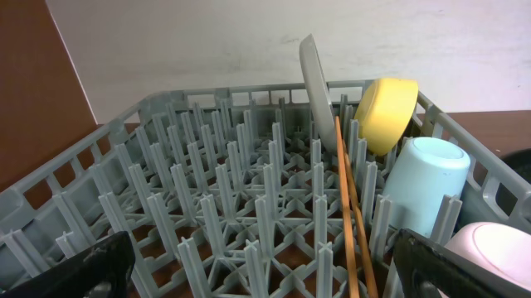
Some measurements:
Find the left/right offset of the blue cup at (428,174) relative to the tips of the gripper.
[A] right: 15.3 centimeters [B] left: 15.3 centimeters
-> A
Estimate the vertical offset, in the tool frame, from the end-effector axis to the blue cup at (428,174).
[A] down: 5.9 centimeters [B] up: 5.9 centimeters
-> A
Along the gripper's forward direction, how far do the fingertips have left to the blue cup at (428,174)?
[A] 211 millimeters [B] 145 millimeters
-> B
